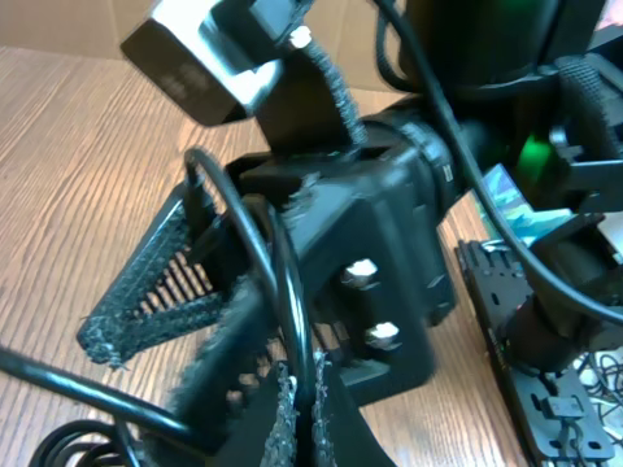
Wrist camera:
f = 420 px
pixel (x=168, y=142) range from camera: 60.1 cm.
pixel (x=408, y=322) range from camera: 11.1 cm.
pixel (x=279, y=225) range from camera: 10.7 cm.
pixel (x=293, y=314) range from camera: 9.1 cm.
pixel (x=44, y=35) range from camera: 71.7 cm.
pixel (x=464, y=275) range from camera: 49.5 cm.
